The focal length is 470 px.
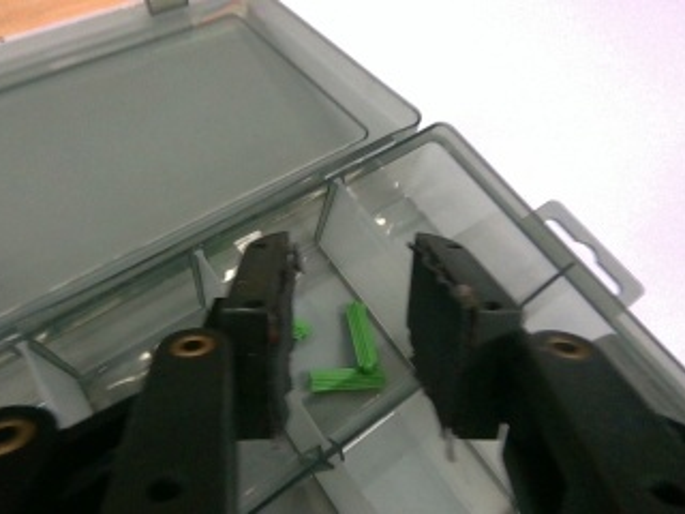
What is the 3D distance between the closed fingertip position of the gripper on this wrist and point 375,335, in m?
0.058

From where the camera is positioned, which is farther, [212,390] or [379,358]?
[379,358]

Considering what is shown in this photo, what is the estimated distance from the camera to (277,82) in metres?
0.201

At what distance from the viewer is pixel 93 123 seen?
0.178 m

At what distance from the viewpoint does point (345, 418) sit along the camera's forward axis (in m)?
0.153

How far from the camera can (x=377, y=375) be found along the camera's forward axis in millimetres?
158

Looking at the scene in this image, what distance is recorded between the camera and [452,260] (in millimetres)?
91

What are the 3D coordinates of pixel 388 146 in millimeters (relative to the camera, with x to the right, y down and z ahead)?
(16, -39, 166)

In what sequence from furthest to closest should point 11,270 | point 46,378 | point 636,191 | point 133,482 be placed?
point 636,191 > point 11,270 > point 46,378 > point 133,482

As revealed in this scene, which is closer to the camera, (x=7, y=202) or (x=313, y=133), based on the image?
(x=7, y=202)

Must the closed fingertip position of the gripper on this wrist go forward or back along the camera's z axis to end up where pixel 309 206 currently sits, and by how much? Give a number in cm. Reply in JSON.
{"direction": "forward", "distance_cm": 4.4}

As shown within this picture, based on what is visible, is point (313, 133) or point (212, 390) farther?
point (313, 133)

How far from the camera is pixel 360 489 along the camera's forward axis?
14.4 centimetres

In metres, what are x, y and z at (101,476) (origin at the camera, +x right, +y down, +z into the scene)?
(-0.031, 0.029, 0.058)

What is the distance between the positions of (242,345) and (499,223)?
0.114 metres

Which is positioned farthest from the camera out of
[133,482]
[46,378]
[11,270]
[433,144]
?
[433,144]

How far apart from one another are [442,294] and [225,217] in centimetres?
7.8

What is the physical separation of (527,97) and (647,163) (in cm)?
6.5

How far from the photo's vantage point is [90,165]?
167 mm

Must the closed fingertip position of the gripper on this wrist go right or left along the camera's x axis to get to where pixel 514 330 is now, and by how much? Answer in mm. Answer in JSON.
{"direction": "right", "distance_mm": 26}

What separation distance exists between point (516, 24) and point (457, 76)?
6.3 cm

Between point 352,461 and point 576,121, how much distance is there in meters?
0.198

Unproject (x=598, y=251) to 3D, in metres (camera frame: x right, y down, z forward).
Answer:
(0.086, -0.002, 0.162)

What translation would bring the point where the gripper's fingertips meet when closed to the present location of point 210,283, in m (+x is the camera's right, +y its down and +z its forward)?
(-0.039, 0.000, 0.016)

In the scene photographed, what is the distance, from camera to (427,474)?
150 mm

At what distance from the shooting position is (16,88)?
7.10 inches

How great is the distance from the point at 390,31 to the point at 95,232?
0.182 meters
